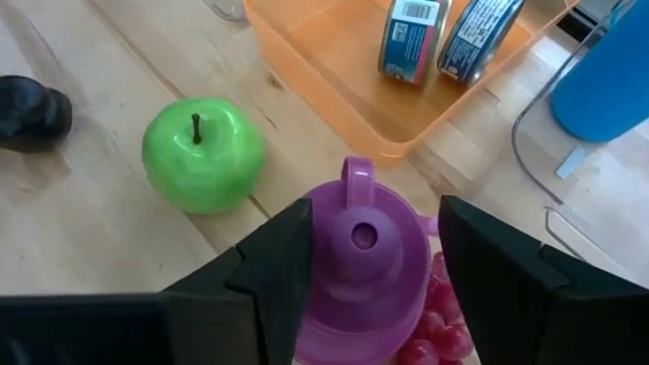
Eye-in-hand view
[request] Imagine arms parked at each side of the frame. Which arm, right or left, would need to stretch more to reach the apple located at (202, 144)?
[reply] right
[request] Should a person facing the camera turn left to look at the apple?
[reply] no
